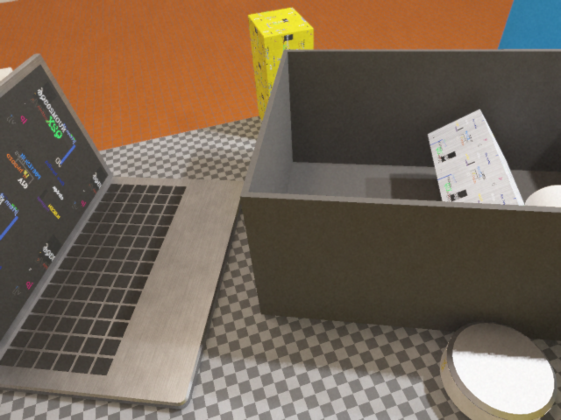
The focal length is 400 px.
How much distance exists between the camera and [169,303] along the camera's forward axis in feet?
1.382

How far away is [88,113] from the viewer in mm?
2233

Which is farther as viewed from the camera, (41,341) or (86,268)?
(86,268)

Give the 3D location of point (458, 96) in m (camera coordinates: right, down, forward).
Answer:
(0.218, -0.139, 0.487)

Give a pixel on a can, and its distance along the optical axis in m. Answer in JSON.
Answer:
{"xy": [497, 374], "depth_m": 0.328}

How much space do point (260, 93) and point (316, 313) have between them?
376 mm

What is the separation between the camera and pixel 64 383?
36.6 cm

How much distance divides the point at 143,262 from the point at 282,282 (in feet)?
0.609

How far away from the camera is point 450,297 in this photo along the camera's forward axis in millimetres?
353

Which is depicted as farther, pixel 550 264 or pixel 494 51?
pixel 494 51

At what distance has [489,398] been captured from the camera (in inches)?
12.39

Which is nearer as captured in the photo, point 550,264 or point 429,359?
point 550,264

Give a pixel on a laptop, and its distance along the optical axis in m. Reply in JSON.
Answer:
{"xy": [100, 259], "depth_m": 0.469}

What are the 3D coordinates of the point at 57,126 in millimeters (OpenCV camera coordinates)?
(-267, -100, 476)

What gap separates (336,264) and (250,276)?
142 mm

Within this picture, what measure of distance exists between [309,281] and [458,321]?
5.86 inches

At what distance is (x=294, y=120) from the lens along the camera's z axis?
21.33 inches

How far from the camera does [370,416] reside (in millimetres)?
343

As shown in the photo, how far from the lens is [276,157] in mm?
434
